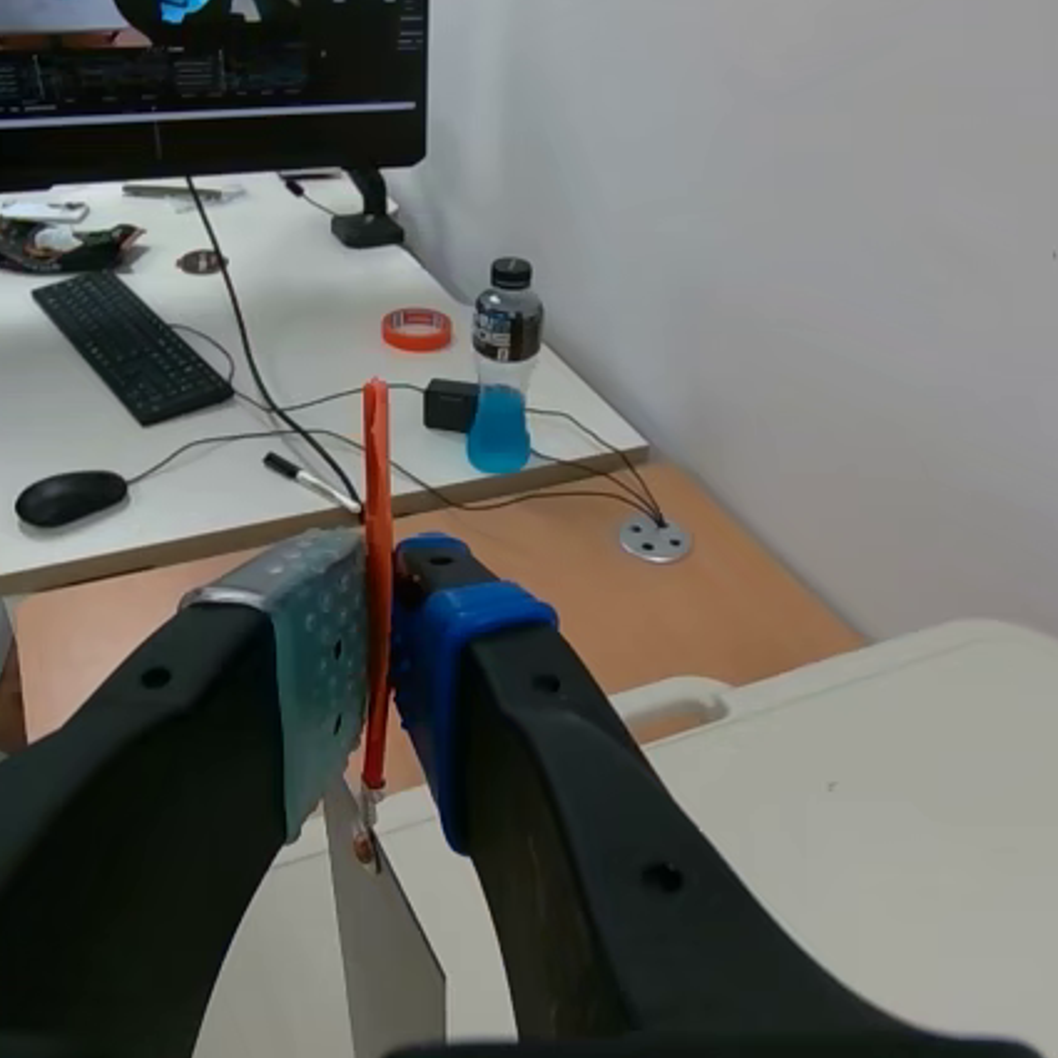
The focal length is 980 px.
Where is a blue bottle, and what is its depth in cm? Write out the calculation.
Pixel: (506, 334)
Edge pixels: (502, 472), (511, 261)
Apparent size = √((511 − 502)² + (472 − 261)²) = 211 px
True size ≈ 21.9 cm
Distance from the camera = focal length × true size / apparent size = 980 × 21.9 / 211 = 101.7 cm
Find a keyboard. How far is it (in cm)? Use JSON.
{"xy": [143, 359], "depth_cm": 114.0}
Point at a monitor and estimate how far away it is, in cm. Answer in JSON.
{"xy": [65, 68], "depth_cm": 109.5}
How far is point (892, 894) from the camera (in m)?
0.427
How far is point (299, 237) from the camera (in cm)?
149.0
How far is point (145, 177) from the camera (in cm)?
119.1
